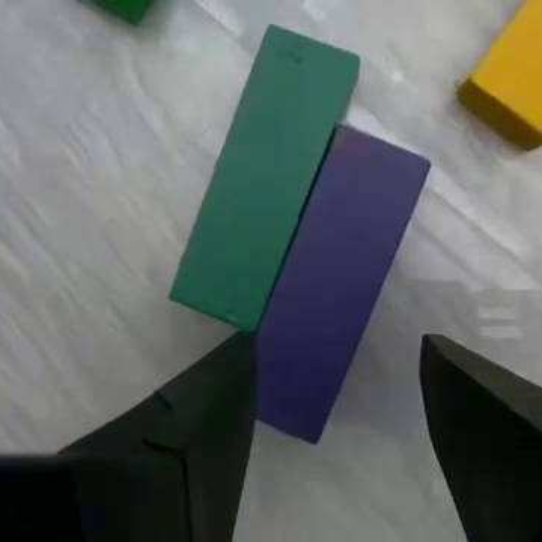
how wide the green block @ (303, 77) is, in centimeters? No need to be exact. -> 2 centimeters.
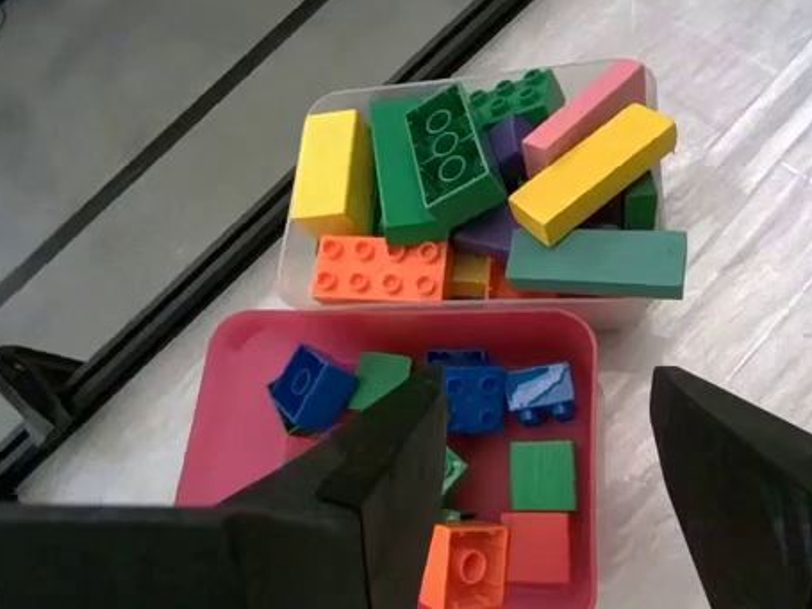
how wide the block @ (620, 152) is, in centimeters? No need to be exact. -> 3 centimeters.
